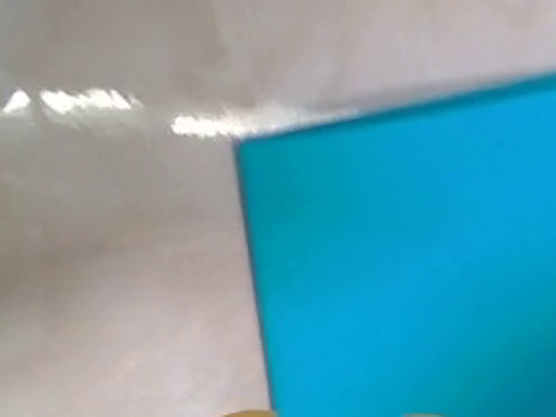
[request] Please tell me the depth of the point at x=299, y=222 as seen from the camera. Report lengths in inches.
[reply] I'd say 5.1in.
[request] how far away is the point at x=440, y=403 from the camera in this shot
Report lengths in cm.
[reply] 14.9cm or so.
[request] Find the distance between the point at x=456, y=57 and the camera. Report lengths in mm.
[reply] It's 136mm away.
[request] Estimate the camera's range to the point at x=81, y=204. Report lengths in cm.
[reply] The depth is 11.4cm.
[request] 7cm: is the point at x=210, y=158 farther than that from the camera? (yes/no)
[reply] yes
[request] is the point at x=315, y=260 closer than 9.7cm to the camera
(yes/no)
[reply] no
